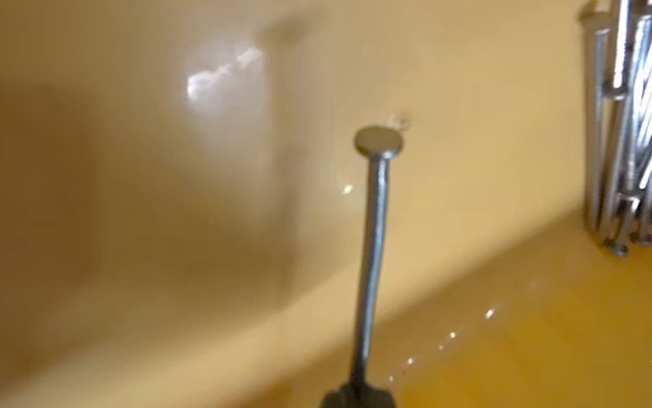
How far back from the lens is the spot at (x=547, y=252)?
A: 6.0 inches B: 2.1 inches C: 3.6 inches D: 10.1 inches
A
What depth does the camera see the spot at (x=468, y=41) at?
A: 15.3 inches B: 8.1 inches C: 4.3 inches
C
Estimate depth: the spot at (x=181, y=82).
A: 8.0 inches B: 3.8 inches C: 2.6 inches D: 5.5 inches
B
